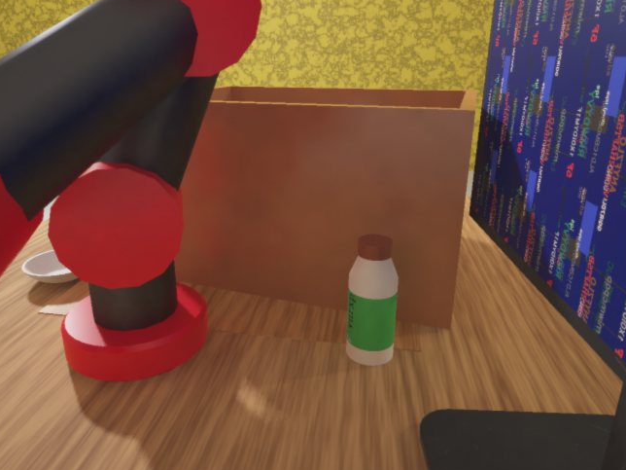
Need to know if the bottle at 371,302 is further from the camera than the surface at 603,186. yes
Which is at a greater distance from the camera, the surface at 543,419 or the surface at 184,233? the surface at 184,233
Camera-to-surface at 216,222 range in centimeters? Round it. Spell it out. fifty-five centimetres
